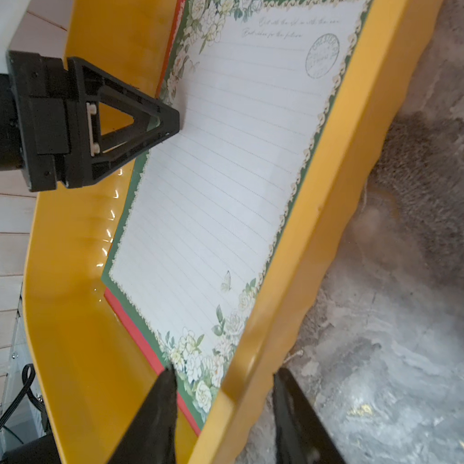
How much should the hand move up or down, in its own frame, to line up with the green-bordered white lined sheet at column 233, row 158? Round it. 0.03 meters up.
How far in front of the end effector tip, along its axis, is the green-bordered white lined sheet at column 233, row 158? Round it. 0.12 meters.
